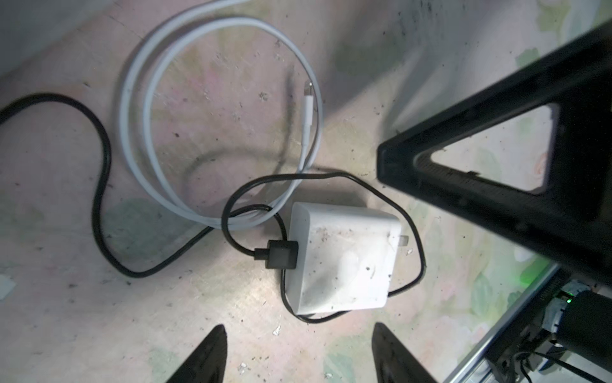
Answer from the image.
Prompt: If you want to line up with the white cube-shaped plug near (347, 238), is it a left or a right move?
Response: Right, as far as I can tell.

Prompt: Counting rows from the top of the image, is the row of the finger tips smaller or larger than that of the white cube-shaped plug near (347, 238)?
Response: The row number is larger for the finger tips.

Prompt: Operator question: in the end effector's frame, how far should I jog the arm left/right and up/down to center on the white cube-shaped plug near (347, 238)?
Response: Go 24 mm to the right and 25 mm up.

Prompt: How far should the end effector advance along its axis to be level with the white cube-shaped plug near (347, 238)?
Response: 27 mm more.

